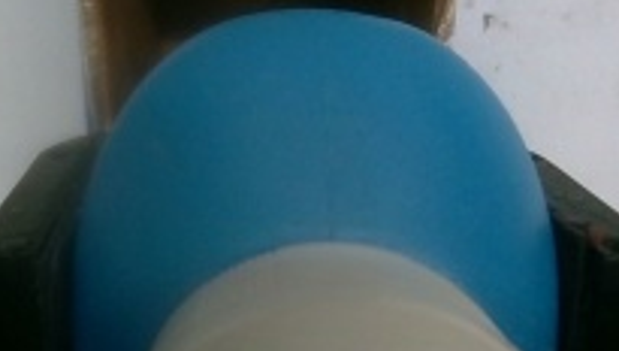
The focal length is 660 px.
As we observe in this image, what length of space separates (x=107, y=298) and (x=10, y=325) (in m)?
0.011

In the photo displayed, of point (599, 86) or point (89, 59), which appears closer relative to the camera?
point (89, 59)

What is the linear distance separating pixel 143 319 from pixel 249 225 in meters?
0.016

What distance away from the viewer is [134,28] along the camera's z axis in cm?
23.7

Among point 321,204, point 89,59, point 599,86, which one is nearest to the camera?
point 321,204

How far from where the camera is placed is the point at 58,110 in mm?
336

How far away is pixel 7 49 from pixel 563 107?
0.968ft

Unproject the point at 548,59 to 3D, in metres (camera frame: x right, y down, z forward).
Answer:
(0.122, -0.061, 0.357)

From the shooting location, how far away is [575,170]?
1.222 feet

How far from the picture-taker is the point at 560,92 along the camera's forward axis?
1.187 feet

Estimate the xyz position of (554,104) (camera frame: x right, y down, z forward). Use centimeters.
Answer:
(12.7, -3.8, 36.2)

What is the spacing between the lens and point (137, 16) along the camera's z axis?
9.66 inches

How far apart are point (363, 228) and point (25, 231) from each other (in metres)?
0.038

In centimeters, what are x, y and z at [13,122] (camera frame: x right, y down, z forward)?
(-16.0, -2.8, 33.6)

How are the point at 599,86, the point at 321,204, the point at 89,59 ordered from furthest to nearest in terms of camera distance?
the point at 599,86
the point at 89,59
the point at 321,204

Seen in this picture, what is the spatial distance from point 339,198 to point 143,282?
2.3cm

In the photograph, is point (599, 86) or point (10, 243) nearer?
point (10, 243)

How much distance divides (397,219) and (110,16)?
0.137 meters

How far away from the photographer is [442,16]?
178 mm

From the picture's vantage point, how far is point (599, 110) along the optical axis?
36.9 cm

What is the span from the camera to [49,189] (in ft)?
0.274

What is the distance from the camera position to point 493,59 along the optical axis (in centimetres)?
35.2

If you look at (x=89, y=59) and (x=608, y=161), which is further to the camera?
(x=608, y=161)
